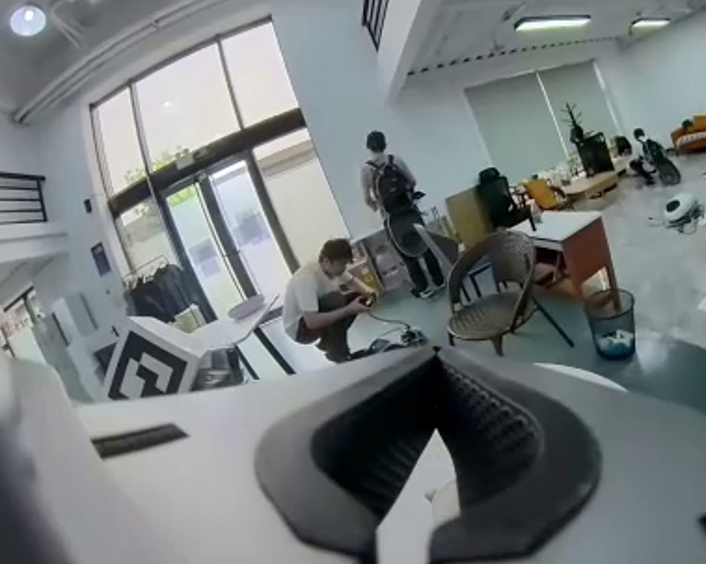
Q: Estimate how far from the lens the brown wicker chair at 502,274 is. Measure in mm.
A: 1316 millimetres from the camera.
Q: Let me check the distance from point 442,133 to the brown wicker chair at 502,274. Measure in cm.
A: 319.6 centimetres or so.
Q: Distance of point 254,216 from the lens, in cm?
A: The depth is 420.3 centimetres.
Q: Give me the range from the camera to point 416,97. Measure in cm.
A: It's 348.4 centimetres away.
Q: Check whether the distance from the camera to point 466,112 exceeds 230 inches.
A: no
